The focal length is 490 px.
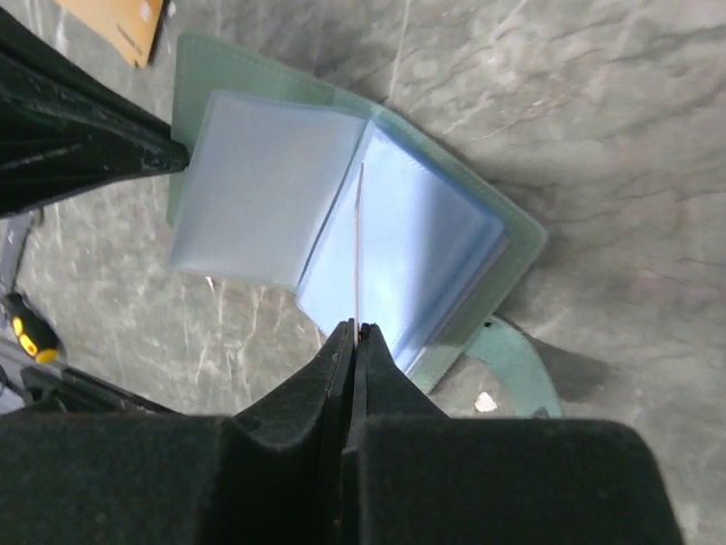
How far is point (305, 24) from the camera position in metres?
0.205

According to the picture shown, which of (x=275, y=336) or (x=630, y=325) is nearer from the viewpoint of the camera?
(x=630, y=325)

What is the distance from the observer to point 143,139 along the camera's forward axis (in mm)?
194

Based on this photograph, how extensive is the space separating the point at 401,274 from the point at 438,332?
0.085 ft

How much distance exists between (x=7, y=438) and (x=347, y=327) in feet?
0.349

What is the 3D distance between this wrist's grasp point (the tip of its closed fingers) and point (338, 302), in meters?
0.066

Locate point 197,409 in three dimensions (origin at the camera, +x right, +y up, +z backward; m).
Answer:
(-0.115, -0.096, -0.347)

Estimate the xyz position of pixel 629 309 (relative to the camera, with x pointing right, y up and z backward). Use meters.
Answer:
(0.088, -0.012, -0.159)

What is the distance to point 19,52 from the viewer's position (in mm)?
162

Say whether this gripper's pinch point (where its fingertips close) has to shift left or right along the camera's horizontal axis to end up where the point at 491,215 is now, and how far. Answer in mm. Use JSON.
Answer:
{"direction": "right", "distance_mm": 45}

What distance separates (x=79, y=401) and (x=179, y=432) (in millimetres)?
493

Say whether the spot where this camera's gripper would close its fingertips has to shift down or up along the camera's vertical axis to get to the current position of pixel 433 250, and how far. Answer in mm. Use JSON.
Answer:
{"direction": "up", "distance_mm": 26}

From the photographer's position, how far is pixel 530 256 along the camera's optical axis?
6.76 inches

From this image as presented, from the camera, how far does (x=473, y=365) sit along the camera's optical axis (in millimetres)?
201

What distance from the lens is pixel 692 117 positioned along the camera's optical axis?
0.443 ft

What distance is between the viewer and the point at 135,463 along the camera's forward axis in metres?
0.032

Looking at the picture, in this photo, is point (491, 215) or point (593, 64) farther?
point (491, 215)

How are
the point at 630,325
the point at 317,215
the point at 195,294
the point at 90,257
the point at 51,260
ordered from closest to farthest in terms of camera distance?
the point at 630,325 < the point at 317,215 < the point at 195,294 < the point at 90,257 < the point at 51,260

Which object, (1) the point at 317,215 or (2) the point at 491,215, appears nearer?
(2) the point at 491,215

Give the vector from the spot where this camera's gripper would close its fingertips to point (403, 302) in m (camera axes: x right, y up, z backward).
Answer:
(0.017, 0.006, -0.041)

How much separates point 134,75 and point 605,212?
0.865 ft

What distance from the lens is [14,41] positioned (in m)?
0.161

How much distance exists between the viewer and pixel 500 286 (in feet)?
0.580

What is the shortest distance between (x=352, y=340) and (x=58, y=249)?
384 millimetres

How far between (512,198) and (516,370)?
0.220 feet

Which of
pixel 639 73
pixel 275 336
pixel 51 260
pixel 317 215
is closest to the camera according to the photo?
pixel 639 73

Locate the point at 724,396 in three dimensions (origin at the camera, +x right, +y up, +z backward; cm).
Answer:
(11.3, -3.9, -14.9)
